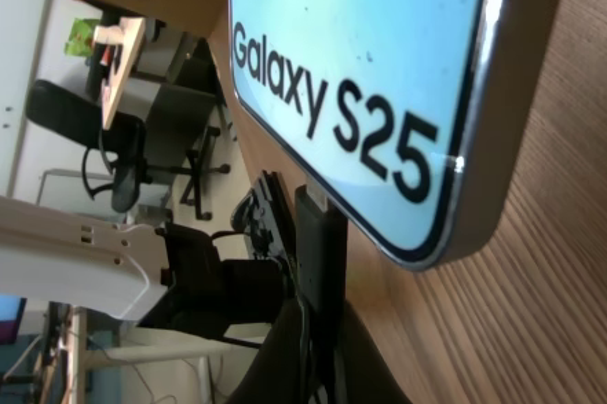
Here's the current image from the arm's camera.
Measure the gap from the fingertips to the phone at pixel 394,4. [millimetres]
Something like 71 millimetres.
